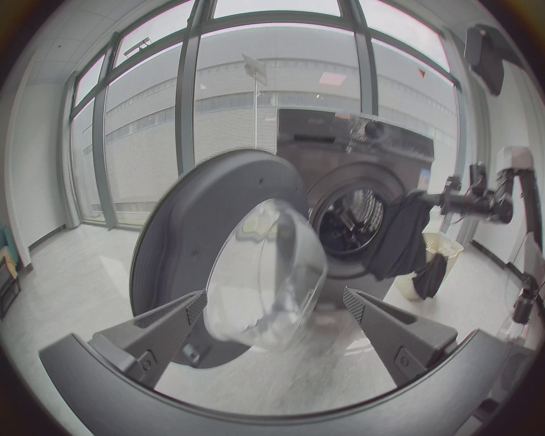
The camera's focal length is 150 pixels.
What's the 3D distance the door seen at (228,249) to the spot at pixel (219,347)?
around 19.3 cm
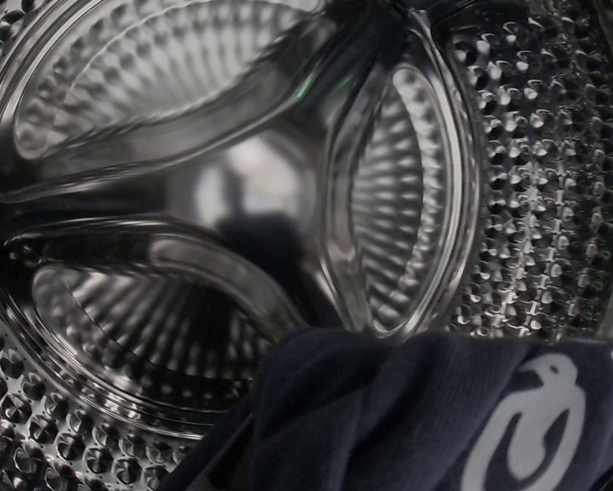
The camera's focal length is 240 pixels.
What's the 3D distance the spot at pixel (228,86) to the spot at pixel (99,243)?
around 14.1 cm
